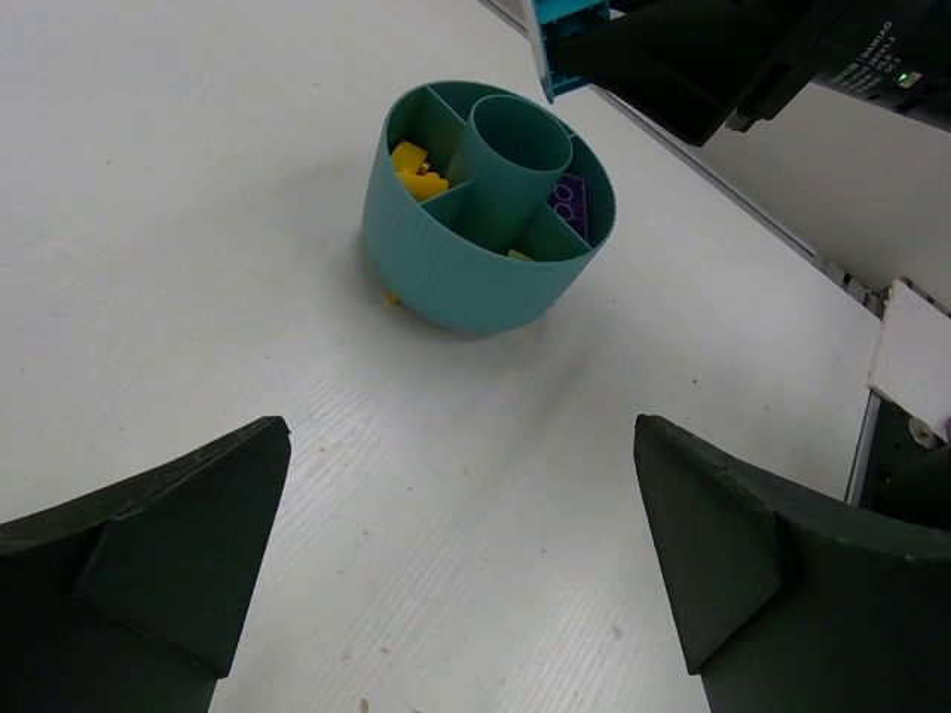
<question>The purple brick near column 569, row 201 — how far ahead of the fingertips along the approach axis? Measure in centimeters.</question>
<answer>About 25.4 cm.</answer>
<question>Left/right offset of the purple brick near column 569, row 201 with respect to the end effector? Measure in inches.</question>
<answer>Right by 2.7 in.</answer>
